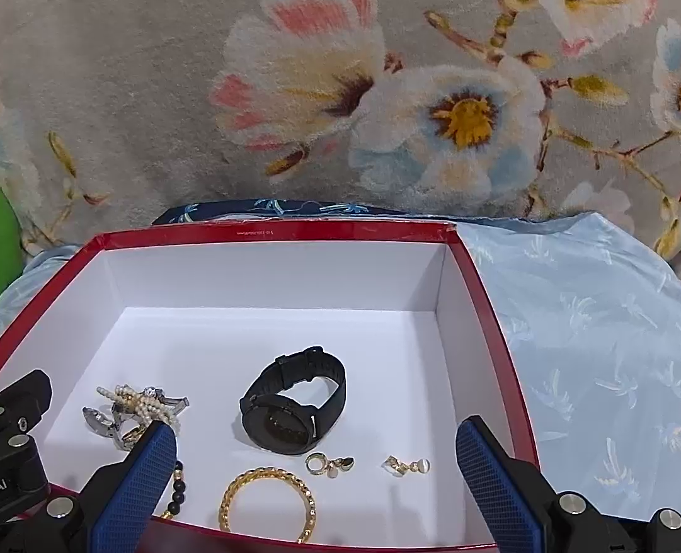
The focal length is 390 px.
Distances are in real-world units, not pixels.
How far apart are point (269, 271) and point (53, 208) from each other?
375mm

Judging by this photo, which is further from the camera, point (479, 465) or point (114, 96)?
point (114, 96)

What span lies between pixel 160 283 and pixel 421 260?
0.793 feet

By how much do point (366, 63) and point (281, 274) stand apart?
22.1cm

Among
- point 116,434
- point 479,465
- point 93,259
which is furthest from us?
point 93,259

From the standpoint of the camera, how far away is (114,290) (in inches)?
13.75

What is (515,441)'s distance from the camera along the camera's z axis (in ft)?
0.512

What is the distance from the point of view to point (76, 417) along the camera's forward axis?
0.815ft

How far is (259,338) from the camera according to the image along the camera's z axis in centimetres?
32.8

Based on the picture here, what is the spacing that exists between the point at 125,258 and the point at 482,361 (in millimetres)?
320

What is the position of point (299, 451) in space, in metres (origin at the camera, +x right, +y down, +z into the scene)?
(-0.025, 0.110, 0.229)

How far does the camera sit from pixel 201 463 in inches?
8.85

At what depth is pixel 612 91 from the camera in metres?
0.319

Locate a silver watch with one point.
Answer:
(97,421)

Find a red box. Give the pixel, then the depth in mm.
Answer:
(489, 314), 216 mm

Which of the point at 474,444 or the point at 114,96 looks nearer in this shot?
the point at 474,444

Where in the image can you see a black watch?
(294,402)

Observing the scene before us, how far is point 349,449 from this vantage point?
237 mm

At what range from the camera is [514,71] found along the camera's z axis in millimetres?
328

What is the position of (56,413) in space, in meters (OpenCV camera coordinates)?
(-0.234, 0.107, 0.244)

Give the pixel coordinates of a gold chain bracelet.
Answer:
(269, 503)
